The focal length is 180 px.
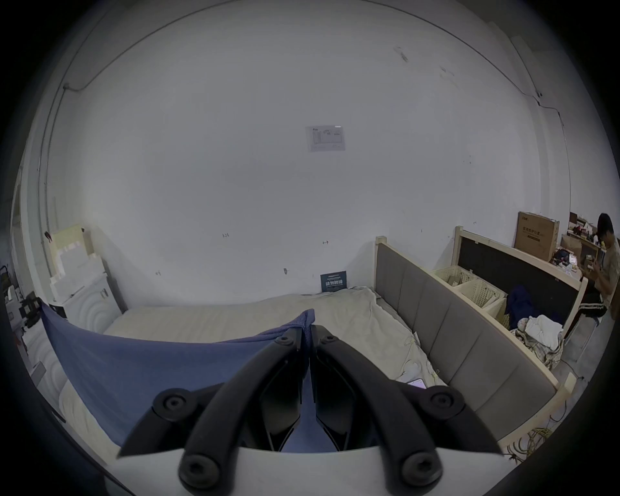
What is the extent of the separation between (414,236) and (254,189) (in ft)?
3.684

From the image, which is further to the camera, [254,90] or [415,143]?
[415,143]

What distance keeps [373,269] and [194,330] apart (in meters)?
1.214

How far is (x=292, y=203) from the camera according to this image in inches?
40.98

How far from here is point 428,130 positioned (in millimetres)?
965

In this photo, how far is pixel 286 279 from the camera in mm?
1172

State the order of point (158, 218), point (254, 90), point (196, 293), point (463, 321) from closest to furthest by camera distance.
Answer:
point (463, 321)
point (254, 90)
point (158, 218)
point (196, 293)

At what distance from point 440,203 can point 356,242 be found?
0.759 meters

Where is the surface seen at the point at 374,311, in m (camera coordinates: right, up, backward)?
(0.331, -0.329, -0.882)

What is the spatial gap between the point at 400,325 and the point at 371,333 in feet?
0.461

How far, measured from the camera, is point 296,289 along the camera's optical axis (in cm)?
120.1

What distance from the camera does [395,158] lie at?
101.9 cm

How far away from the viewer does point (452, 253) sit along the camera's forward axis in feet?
4.239

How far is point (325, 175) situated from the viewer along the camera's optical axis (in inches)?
39.87

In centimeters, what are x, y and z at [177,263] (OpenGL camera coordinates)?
(-91.4, -10.7, -105.3)

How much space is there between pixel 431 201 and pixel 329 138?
858 millimetres

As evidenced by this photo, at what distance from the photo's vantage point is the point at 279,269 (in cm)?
114.5

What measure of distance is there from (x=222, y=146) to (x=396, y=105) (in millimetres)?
1147

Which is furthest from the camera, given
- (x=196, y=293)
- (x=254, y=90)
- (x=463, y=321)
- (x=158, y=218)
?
(x=196, y=293)

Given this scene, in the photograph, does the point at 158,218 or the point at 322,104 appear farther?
the point at 158,218

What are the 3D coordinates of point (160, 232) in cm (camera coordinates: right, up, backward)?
(-102.3, 10.5, -97.6)

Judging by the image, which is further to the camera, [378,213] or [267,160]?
[378,213]

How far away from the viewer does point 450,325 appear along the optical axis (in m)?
0.456
